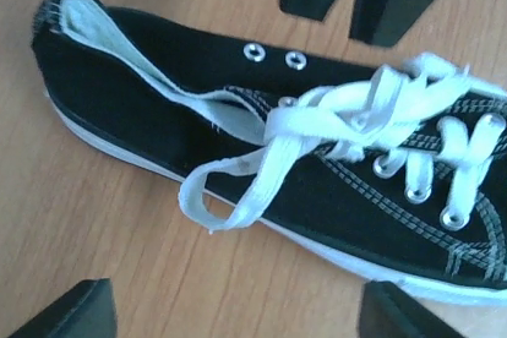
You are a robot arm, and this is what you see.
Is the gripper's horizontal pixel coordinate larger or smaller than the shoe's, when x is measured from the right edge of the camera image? larger
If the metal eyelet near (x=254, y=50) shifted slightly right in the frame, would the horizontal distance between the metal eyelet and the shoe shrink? yes
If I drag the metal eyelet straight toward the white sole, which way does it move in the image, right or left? right
